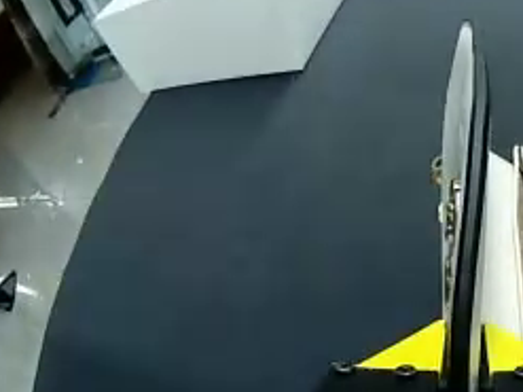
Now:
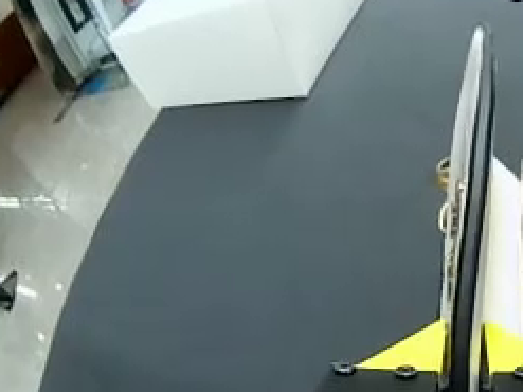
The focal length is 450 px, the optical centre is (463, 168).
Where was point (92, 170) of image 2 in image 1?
[87, 164]
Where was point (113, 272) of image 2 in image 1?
[102, 265]
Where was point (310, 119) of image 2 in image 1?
[306, 95]
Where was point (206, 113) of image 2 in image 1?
[197, 94]
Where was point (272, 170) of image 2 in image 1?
[266, 150]
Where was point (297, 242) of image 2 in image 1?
[295, 225]
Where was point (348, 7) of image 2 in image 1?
out of view
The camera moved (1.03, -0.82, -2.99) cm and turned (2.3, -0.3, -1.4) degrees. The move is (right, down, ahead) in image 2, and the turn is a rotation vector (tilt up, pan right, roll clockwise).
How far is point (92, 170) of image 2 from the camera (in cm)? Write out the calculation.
Match in image 1: (87, 164)
Lens distortion: too large to triangulate
Depth by eye: about 178.3 cm
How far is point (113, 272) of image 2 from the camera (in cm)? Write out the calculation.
Match in image 1: (102, 265)
Lens distortion: too large to triangulate
Depth by eye: about 38.5 cm
